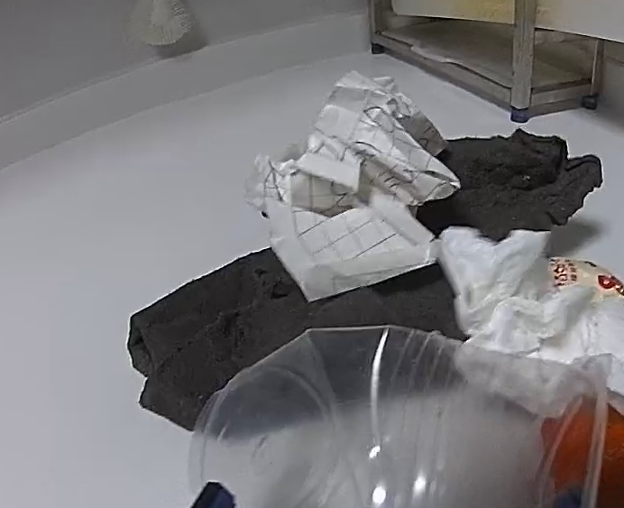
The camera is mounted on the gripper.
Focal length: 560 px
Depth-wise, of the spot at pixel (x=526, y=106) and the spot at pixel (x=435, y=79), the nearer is the spot at pixel (x=526, y=106).
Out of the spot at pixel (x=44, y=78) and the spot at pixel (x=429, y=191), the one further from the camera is the spot at pixel (x=44, y=78).
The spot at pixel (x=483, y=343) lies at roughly 13.6 centimetres from the camera.
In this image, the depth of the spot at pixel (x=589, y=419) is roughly 12.3 centimetres.
